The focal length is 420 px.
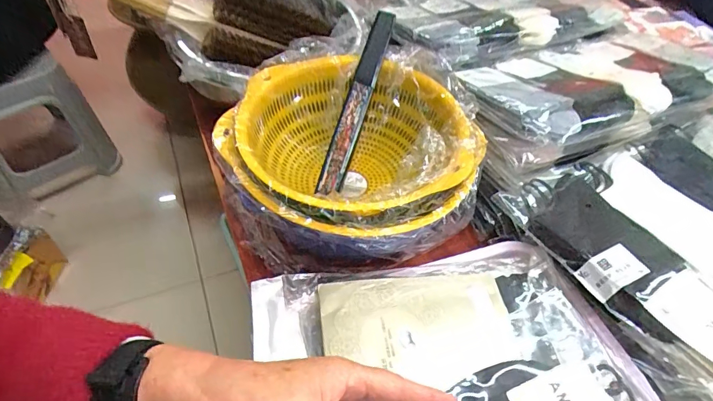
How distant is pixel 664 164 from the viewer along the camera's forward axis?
0.515m

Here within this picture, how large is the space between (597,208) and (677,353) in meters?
0.151

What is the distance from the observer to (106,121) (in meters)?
1.473

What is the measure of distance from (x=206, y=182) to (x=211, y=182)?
1.4 centimetres

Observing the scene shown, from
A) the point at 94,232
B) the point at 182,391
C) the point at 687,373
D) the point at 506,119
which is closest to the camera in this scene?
the point at 182,391

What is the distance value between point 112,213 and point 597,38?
46.40 inches

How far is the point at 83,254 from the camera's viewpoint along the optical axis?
3.522 feet

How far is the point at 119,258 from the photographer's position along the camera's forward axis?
1073 millimetres

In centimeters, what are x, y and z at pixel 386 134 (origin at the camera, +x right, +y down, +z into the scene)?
(4.1, -9.0, 57.8)

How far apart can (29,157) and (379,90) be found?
3.454ft

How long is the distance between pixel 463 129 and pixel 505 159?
3.43 inches

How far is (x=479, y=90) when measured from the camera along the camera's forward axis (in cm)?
52.3

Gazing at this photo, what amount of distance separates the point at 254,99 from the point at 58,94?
873mm

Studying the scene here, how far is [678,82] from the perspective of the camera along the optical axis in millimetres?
572

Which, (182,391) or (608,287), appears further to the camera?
(608,287)

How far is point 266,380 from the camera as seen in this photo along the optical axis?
0.840 feet

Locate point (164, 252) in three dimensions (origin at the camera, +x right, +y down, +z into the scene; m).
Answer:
(-0.487, 0.133, 1.075)

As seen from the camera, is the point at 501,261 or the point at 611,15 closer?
the point at 501,261

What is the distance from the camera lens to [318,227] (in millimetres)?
395

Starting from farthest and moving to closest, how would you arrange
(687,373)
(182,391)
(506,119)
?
(506,119) → (687,373) → (182,391)

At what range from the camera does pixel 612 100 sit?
0.515 meters

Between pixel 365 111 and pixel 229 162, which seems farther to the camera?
pixel 365 111

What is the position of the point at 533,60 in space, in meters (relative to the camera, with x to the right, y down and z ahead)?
(0.272, -0.215, 0.652)
